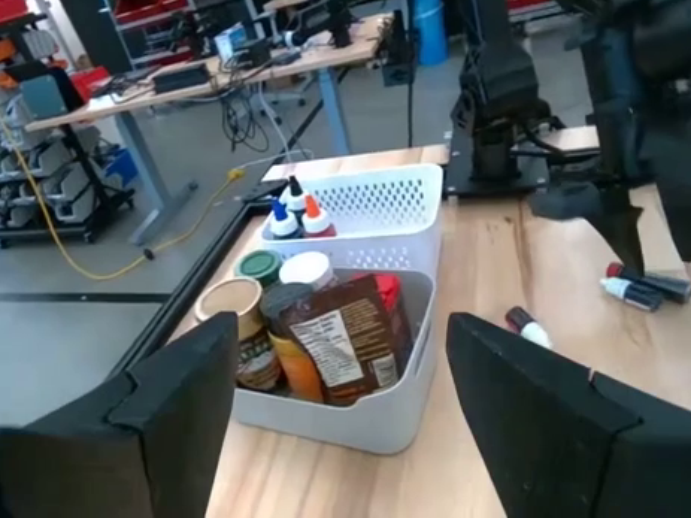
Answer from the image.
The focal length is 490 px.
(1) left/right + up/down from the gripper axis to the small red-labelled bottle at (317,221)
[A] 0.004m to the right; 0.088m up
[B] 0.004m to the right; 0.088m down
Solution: B
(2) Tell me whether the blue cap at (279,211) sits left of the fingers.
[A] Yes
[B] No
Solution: A
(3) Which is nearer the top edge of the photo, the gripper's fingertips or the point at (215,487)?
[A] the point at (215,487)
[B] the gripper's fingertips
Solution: B
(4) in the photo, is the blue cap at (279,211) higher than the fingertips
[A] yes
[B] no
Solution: A
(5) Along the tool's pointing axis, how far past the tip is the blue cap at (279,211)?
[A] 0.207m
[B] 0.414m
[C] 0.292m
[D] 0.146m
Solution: B
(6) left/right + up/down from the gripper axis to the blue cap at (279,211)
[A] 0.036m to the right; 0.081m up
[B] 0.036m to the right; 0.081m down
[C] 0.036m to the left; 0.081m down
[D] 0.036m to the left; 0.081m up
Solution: C
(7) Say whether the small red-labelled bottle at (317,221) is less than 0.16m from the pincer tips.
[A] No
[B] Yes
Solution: A
